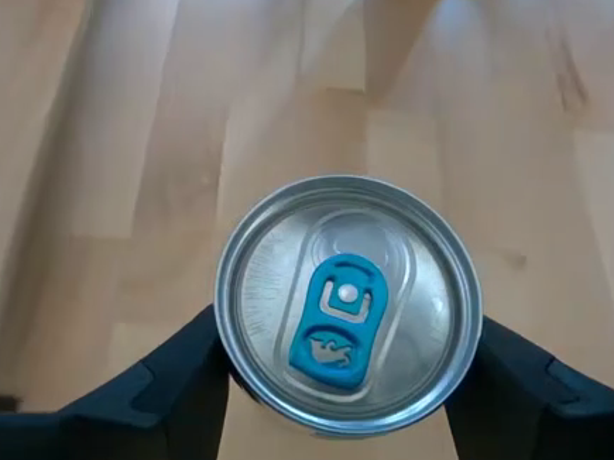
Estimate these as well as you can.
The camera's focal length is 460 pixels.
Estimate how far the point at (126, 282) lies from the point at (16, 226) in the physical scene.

Approx. 6.3 centimetres

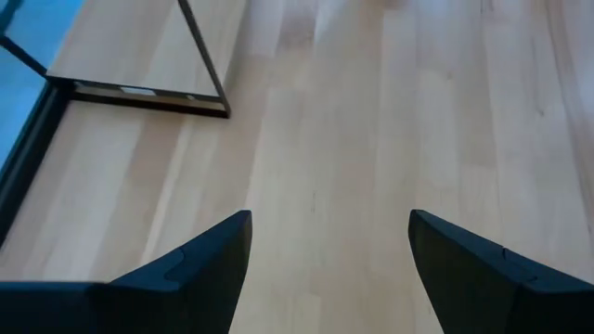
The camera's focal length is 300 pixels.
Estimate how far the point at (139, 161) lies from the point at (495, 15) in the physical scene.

Approx. 51.9 centimetres

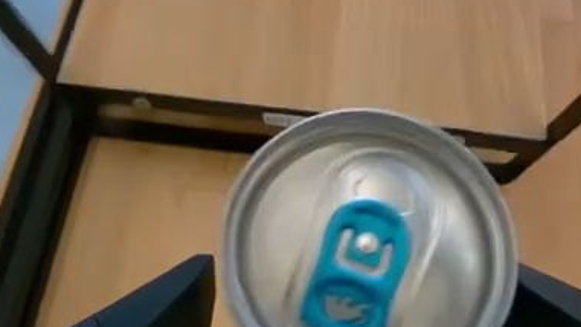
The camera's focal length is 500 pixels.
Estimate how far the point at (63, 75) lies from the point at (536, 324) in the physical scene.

Approx. 18.8 centimetres

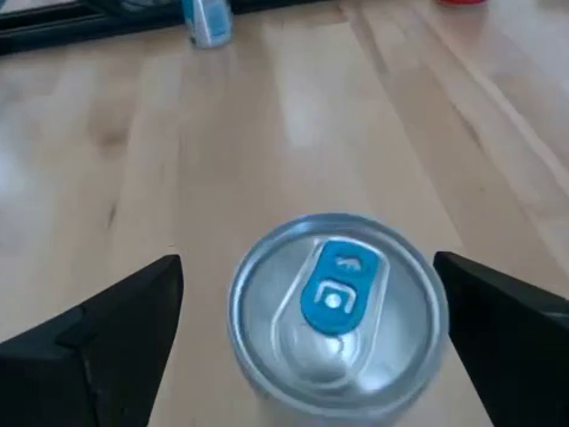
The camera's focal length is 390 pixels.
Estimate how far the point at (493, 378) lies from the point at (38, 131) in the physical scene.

Approx. 41.1 centimetres

